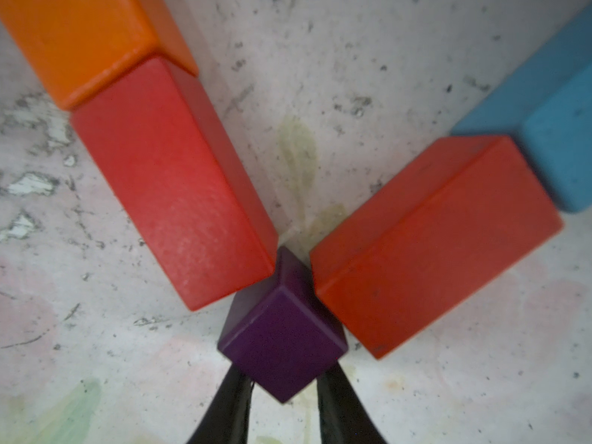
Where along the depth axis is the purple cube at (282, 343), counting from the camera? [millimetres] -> 75 millimetres.
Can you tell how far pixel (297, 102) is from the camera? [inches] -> 3.4 inches.
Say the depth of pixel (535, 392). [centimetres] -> 12.0 centimetres.
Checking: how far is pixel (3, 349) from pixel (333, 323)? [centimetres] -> 15.1 centimetres.
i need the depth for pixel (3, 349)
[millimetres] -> 109 millimetres.
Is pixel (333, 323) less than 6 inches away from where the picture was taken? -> Yes.
